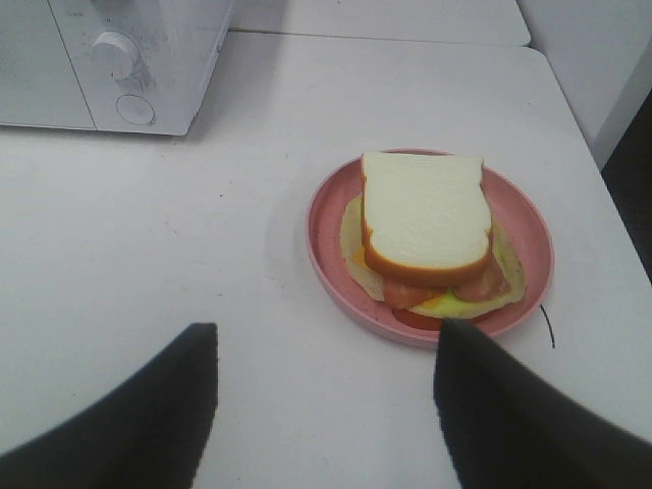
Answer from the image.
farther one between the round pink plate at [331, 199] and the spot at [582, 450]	the round pink plate at [331, 199]
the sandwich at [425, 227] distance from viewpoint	0.398 m
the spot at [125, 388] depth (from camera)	0.087 m
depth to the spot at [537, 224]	0.439 m
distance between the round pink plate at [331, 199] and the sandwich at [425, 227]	0.096 m
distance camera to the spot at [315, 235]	0.431 m
